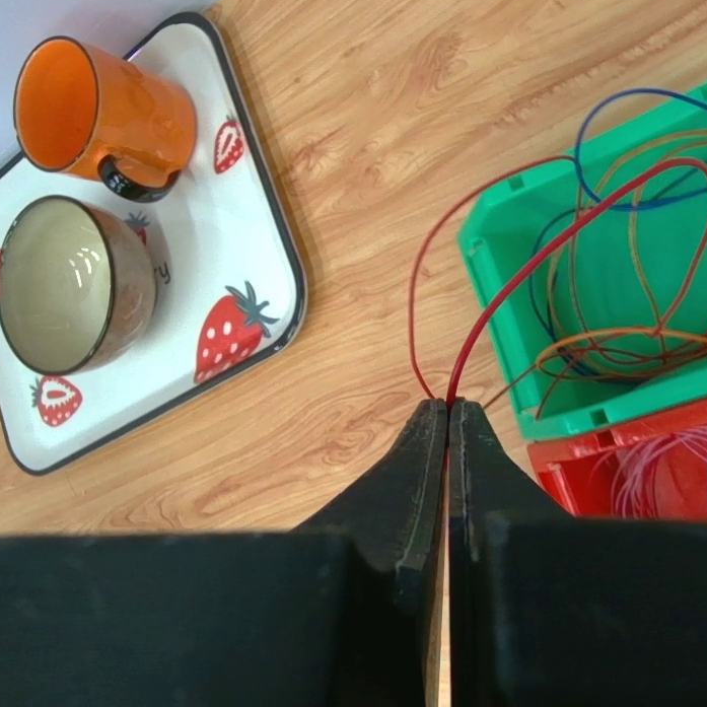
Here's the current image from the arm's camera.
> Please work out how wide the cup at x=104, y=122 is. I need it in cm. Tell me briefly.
Looks like 8.4 cm.
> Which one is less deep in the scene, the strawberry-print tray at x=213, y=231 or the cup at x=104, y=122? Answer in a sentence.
It looks like the cup is nearer.
